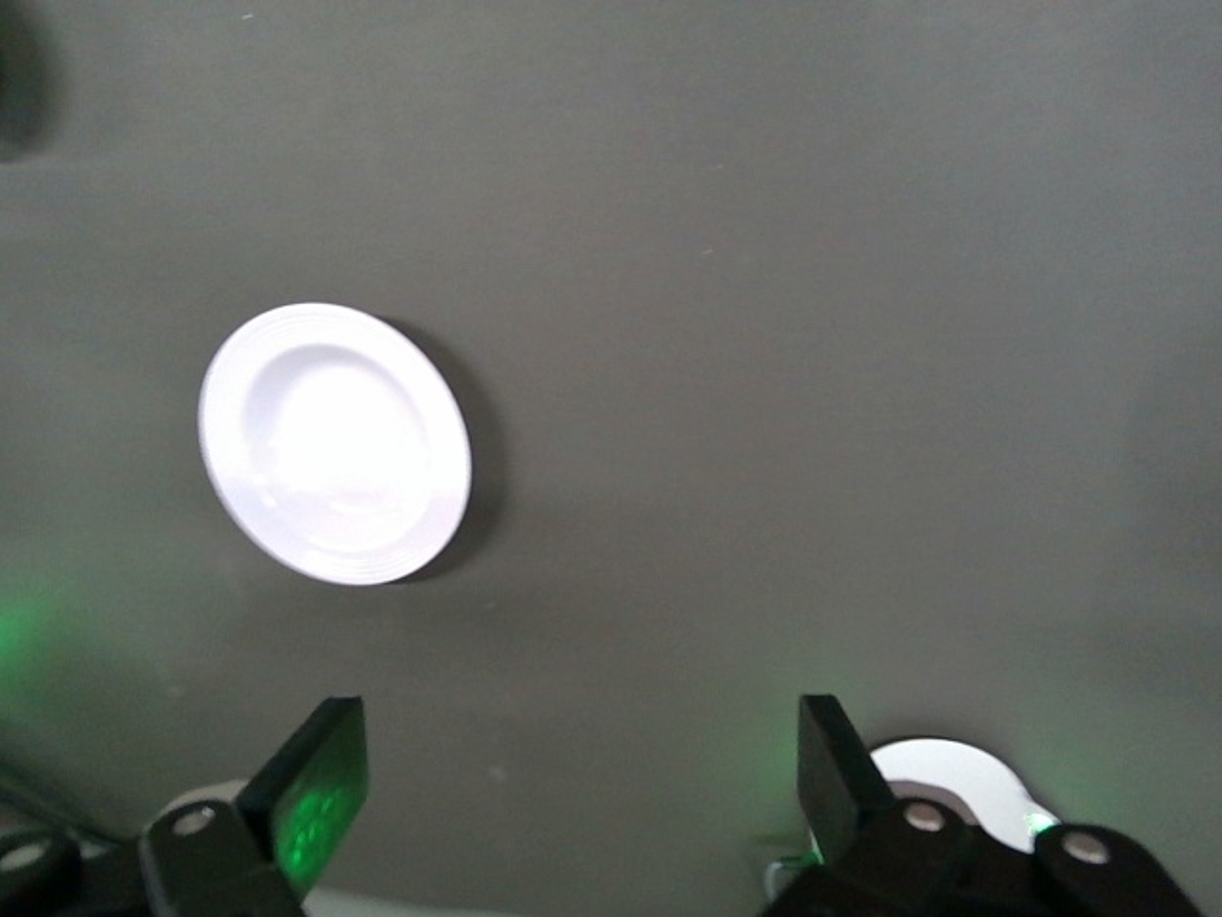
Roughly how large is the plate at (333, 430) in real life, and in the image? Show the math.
Real size ≈ 21.5 cm
Opposite edges: (335, 306), (335, 581)
Size in the image = 581 − 306 = 275 px
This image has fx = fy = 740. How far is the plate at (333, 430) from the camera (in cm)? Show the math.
Distance from the camera = focal length × real size ÷ size in the image = 740 × 21.5 ÷ 275 = 57.9 cm
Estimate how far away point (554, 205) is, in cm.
49.9
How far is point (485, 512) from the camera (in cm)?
57.8
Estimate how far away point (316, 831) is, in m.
0.13
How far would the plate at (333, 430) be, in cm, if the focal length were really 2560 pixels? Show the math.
Distance from the camera = focal length × real size ÷ size in the image = 2560 × 21.5 ÷ 275 = 200.1 cm
